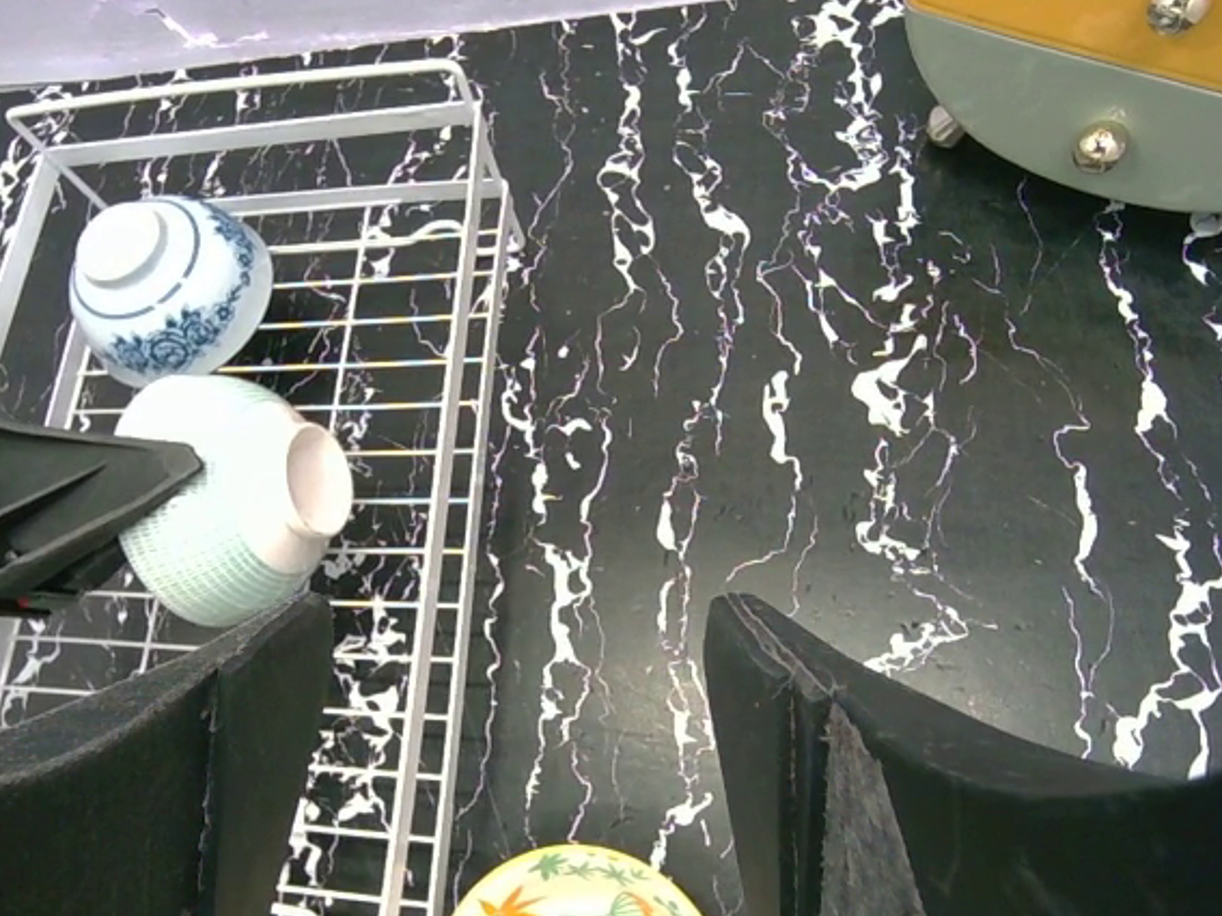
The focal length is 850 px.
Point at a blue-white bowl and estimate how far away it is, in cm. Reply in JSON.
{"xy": [171, 272], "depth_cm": 44.2}
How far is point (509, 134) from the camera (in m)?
0.546
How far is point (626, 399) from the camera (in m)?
0.467
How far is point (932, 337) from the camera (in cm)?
44.2
